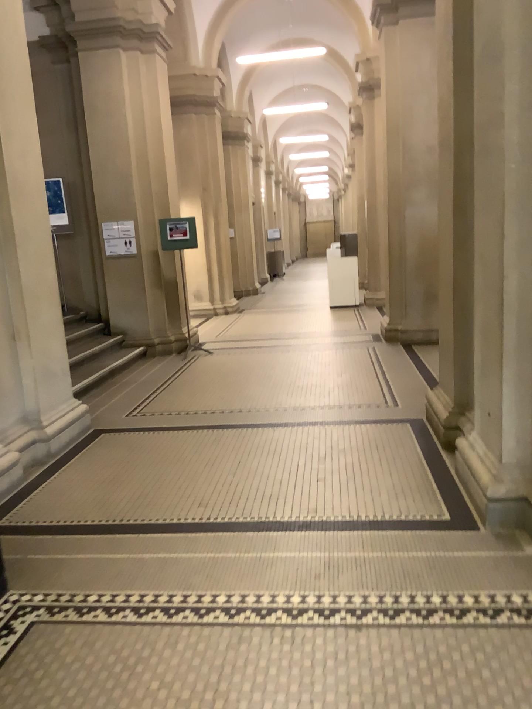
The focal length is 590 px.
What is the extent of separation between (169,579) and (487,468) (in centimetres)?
164

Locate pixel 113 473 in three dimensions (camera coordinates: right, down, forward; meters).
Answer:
(-1.01, 0.80, 3.86)

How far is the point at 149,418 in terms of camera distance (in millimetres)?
4957

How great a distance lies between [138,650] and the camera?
2162mm

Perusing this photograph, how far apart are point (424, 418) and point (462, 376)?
106 centimetres

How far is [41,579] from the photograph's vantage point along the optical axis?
2645 mm

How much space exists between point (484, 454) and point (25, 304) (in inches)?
124

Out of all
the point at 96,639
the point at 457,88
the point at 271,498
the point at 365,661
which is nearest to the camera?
the point at 365,661

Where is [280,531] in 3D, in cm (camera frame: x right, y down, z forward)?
(6, 91, 298)

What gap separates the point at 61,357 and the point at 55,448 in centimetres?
74

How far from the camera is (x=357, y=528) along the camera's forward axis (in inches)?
116

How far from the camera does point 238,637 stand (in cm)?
220

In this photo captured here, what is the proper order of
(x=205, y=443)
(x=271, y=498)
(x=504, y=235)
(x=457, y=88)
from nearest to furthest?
(x=504, y=235) < (x=271, y=498) < (x=457, y=88) < (x=205, y=443)

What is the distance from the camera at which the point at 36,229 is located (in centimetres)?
414

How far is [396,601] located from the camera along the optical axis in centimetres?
235

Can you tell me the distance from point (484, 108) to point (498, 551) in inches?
80.4

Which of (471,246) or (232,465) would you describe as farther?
(232,465)

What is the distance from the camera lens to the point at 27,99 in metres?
4.10

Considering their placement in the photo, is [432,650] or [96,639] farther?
[96,639]

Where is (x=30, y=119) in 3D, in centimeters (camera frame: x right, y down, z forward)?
(-165, -163, 410)

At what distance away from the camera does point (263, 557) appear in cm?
275

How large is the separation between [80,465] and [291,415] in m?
1.71

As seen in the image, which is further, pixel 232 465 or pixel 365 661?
pixel 232 465
